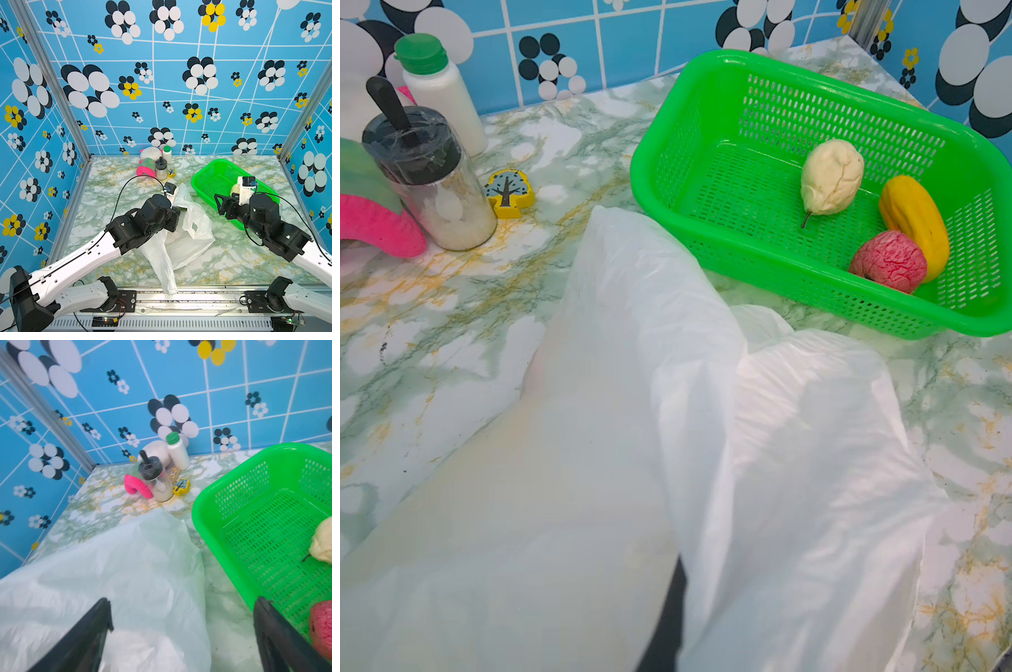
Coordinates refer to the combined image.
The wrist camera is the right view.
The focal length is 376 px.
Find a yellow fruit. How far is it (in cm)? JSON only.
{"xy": [913, 224], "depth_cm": 42.4}
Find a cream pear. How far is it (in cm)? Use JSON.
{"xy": [832, 178], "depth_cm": 42.7}
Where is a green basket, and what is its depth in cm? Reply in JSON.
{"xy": [648, 169], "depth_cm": 34.6}
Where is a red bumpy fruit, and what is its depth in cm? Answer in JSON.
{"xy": [889, 261], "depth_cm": 37.4}
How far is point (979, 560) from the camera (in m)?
0.323
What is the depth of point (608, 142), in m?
0.490
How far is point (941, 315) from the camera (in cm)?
31.2
